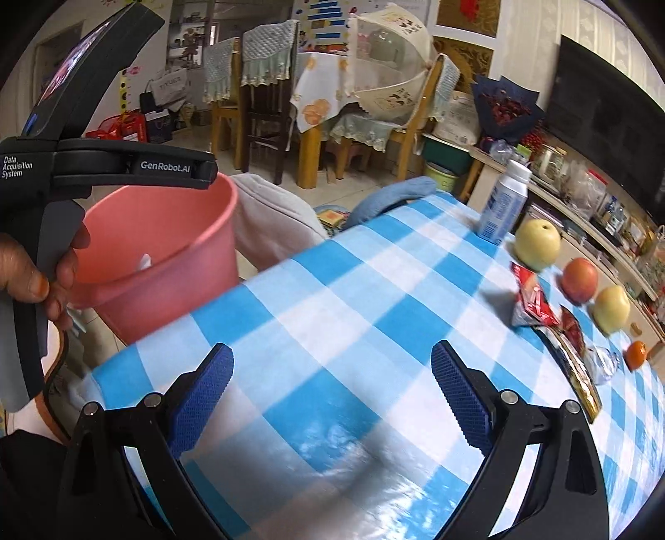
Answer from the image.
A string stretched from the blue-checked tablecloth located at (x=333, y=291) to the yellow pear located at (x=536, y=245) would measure 31.6cm.
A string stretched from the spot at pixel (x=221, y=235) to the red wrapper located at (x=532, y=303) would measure 30.9cm.
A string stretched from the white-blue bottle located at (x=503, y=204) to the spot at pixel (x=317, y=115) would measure 109.0cm.
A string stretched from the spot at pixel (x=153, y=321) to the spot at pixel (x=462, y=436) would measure 26.0cm.
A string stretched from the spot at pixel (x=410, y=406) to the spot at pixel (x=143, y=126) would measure 313.4cm.
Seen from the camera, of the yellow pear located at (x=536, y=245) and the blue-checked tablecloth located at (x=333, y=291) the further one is the yellow pear.
